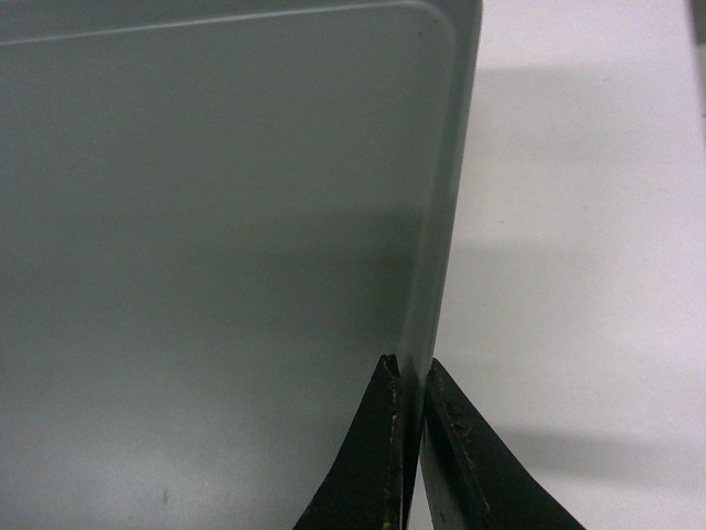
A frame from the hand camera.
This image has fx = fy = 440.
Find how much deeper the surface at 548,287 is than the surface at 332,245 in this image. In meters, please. 0.064 metres
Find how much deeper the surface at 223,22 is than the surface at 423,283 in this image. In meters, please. 0.049 metres
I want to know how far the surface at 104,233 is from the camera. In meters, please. 0.143 metres
